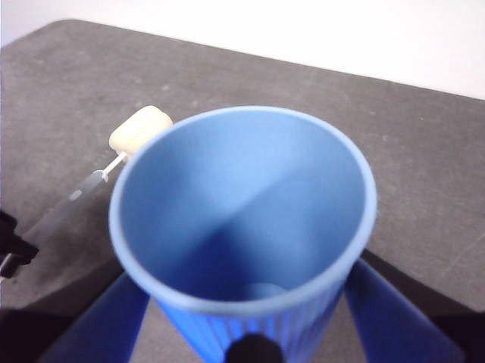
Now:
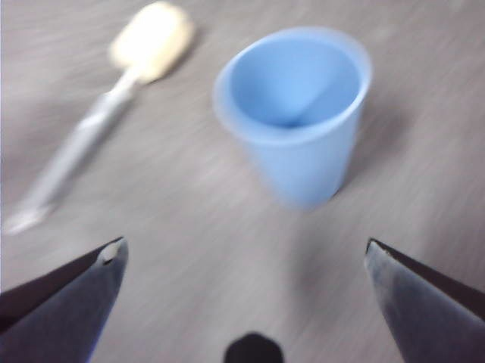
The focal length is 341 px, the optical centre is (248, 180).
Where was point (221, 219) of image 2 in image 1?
hidden
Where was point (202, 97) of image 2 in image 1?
hidden
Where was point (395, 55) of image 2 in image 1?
hidden
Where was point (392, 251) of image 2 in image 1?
on the gripper
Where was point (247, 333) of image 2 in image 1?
out of view
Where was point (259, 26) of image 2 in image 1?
hidden
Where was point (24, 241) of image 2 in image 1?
hidden
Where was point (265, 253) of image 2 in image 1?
hidden
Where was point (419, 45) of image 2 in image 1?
hidden
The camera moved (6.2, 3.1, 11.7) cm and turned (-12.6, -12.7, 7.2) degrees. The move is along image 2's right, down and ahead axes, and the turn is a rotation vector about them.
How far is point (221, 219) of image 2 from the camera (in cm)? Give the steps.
In image 1: hidden, so can't triangulate
Depth ≈ 28.0 cm
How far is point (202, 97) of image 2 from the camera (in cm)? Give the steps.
In image 1: hidden, so can't triangulate
Depth ≈ 36.0 cm
